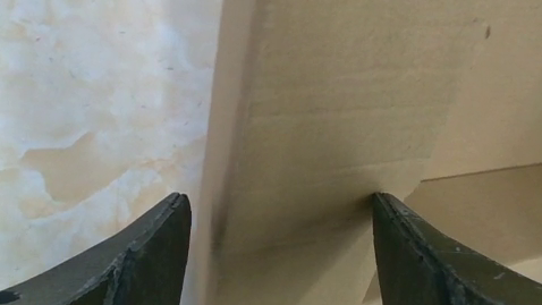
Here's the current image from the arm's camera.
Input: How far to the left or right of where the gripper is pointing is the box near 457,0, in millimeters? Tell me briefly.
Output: The side-to-side move that centers the gripper on the box near 457,0 is 43 mm right.
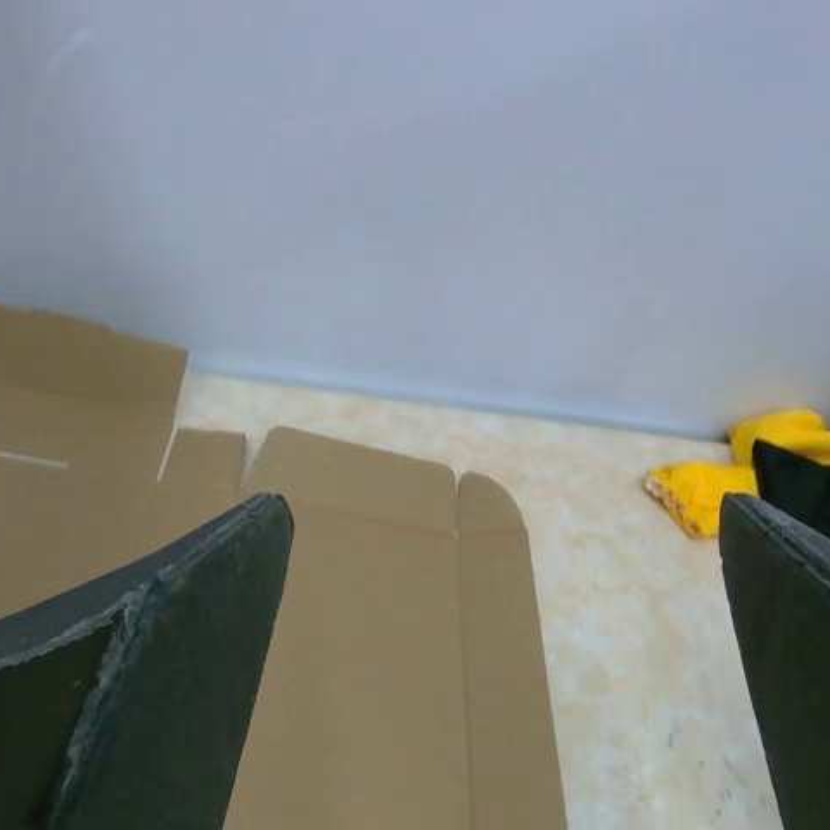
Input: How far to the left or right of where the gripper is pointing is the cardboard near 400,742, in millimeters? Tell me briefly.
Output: The side-to-side move that centers the gripper on the cardboard near 400,742 is 66 mm left.
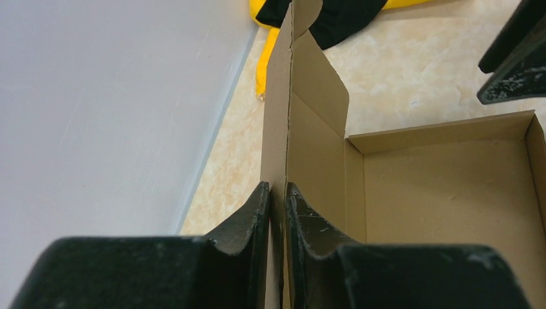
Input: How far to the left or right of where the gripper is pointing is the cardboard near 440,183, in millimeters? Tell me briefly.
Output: The side-to-side move that centers the gripper on the cardboard near 440,183 is 194 mm right.
